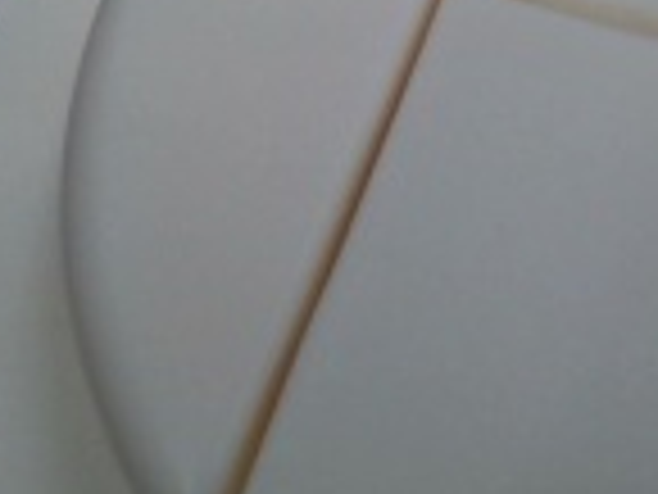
The estimated depth of the point at (43, 414) from the camera is 2.6 inches.
The estimated depth of the point at (605, 129) from the camera is 2.3 inches.
The estimated depth of the point at (614, 233) from the camera is 2.2 inches.
The estimated depth of the point at (129, 210) from the camera is 2.4 inches.
The estimated depth of the point at (378, 441) from the camera is 2.1 inches.
The estimated depth of the point at (356, 83) from the camera is 2.4 inches.
Measured point to point, the point at (605, 129) and the point at (614, 233) are 0.3 inches apart.
The z-distance from the camera to the point at (102, 174) is 2.5 inches.
